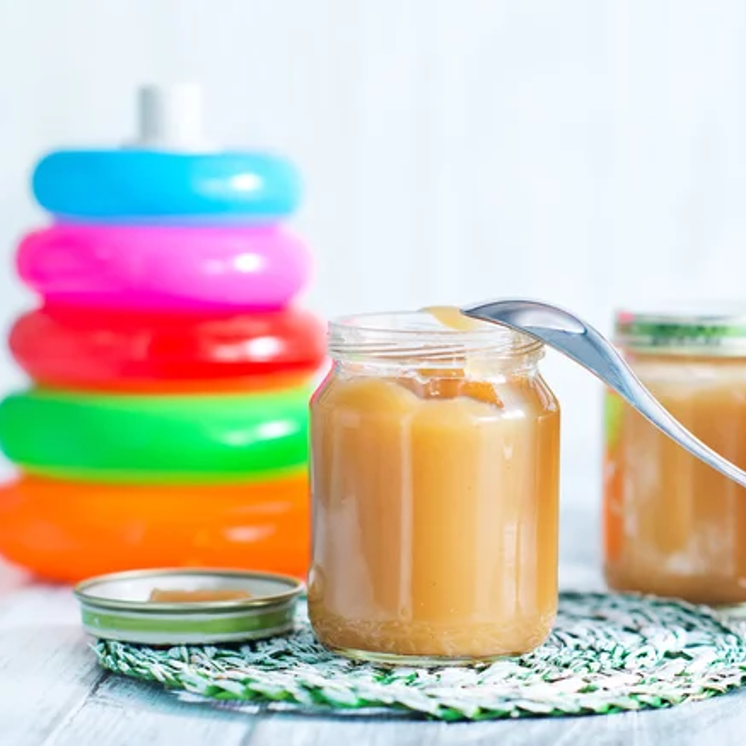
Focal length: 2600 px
(1) Could you work out the distance between the green woven placemat near <524, 685> and the jar lid near <188, 606>? Give it in cm. Format: JSON
Solution: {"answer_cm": 9.8}
(2) Report the depth value at the blue ring near <166, 186>. Give it in cm. Format: JSON
Solution: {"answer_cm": 79.8}
(3) What's the depth of the pink ring near <164, 265> in this frame? Give it in cm. Format: JSON
Solution: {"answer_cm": 79.5}
(4) If you measured the jar lid near <188, 606> with a tape, what would you get along its longest side? Give it in cm. Format: JSON
Solution: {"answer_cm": 5.8}
(5) What would a ruler say the pink ring near <164, 265> is, lengthwise? Give it in cm. Format: JSON
Solution: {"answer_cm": 8.9}
(6) Sanity check: how long is the blue ring near <166, 186> really? Give it in cm. Format: JSON
Solution: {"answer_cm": 8.2}
(7) Estimate the distance between the camera and the green woven placemat. Give it in cm. Format: JSON
Solution: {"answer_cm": 66.9}
